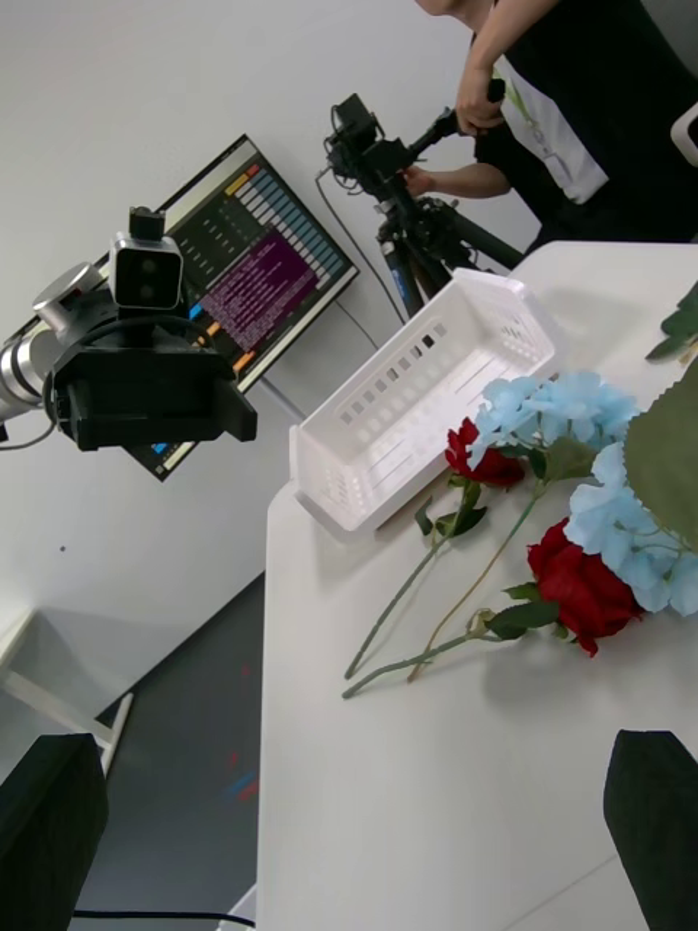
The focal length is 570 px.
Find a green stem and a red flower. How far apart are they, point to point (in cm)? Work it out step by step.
Green stem: at (458, 642), depth ≈ 48.8 cm
Red flower: at (588, 597), depth ≈ 36.2 cm
Gap in the image plane ≈ 8.8 cm
Depth gap = 48.8 - 36.2 = 12.6 cm
Straight-line distance = √(gap in the image plane² + depth gap²) = √(8.8² + 12.6²) = 15.4 cm
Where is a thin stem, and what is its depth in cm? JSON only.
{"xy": [400, 592], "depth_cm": 60.6}
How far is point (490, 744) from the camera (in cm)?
40.4
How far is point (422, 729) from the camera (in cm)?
45.8
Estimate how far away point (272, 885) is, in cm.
45.9
